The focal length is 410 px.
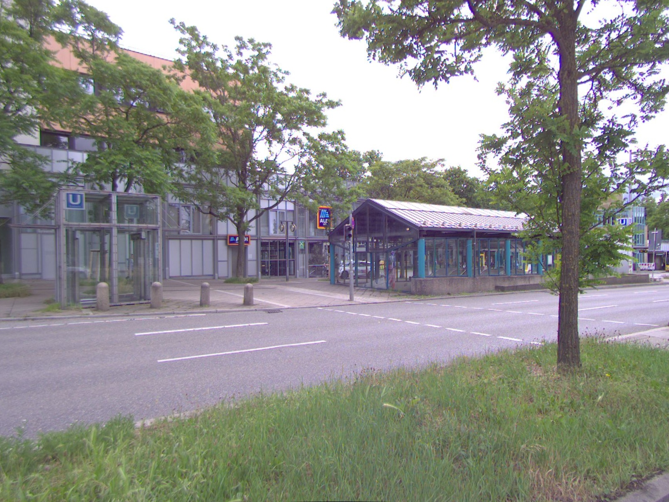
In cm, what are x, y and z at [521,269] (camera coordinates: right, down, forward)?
(1099, 102, 2397)

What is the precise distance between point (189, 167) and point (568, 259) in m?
23.5

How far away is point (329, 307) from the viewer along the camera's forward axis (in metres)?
13.4

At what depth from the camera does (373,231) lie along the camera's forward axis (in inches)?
833

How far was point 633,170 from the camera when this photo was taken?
15.6 feet

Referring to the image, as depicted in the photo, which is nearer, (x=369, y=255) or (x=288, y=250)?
(x=369, y=255)

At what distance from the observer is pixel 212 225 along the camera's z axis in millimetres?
29594

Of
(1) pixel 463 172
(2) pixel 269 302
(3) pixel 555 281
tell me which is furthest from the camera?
(1) pixel 463 172

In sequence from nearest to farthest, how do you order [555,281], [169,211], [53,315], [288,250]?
[555,281], [53,315], [169,211], [288,250]

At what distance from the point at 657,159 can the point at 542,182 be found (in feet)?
3.35

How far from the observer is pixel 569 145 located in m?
4.18

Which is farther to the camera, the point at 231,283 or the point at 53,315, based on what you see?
the point at 231,283

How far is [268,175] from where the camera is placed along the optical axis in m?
28.1

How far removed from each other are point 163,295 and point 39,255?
1398 cm

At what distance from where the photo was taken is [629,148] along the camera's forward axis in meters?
4.85

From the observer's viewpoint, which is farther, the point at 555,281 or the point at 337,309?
the point at 337,309

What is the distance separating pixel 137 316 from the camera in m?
11.6

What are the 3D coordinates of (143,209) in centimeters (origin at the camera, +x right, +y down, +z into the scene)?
(-704, -146, 1535)

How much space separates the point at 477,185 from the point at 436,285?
14840 millimetres

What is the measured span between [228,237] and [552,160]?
27312 mm

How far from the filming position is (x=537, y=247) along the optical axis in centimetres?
467

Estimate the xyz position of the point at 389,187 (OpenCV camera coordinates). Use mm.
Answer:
(4829, -5375, 36283)

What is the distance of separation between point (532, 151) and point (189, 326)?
8024 millimetres
